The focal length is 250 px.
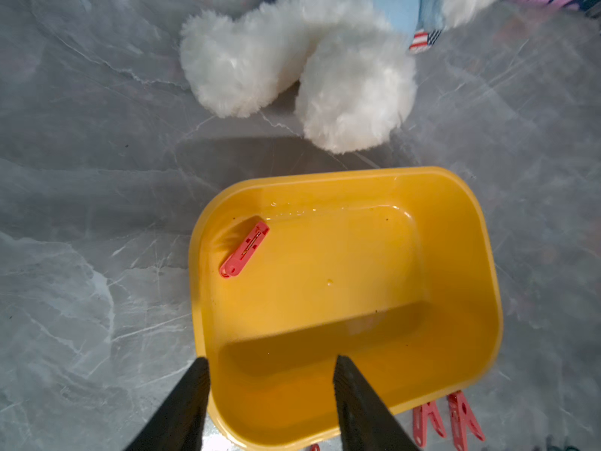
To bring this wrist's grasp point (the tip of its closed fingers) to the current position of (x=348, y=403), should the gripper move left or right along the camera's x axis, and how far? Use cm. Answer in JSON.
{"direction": "right", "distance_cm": 2.4}

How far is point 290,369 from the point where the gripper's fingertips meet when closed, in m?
0.15

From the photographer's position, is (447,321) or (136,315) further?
(447,321)

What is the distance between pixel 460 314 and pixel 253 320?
0.607 feet

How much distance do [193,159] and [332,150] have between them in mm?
130

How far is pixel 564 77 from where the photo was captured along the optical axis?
42.9cm

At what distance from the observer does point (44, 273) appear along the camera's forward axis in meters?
0.17

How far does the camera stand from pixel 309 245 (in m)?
0.25

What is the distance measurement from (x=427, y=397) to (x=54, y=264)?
0.29m

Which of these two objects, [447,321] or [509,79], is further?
[509,79]

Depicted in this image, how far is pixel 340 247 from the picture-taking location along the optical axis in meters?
0.26

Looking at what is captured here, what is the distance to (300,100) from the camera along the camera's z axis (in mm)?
176

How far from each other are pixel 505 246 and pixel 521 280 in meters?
0.04

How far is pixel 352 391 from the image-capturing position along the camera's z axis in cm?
7.9

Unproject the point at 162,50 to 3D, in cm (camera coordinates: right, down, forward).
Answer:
(-13.0, -15.5, 22.6)

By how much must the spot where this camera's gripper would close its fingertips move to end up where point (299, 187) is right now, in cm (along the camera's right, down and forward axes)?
(0.7, -7.7, 9.3)

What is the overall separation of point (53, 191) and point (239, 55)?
0.578ft

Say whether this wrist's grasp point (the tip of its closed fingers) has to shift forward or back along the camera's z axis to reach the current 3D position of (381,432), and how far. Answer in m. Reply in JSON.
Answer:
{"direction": "back", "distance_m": 0.031}

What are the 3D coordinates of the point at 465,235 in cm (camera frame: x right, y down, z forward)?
(14.2, 0.8, 23.4)

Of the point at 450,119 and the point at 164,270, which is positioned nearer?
the point at 164,270

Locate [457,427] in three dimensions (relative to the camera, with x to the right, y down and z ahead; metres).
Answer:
(0.157, 0.191, 0.269)

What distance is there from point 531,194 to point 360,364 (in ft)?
1.07

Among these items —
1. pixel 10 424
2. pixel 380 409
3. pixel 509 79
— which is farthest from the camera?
pixel 509 79

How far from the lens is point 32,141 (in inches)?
7.18

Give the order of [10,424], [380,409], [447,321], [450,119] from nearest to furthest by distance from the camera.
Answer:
[380,409] < [10,424] < [447,321] < [450,119]

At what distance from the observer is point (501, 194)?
1.141ft

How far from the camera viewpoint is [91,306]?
0.597 ft
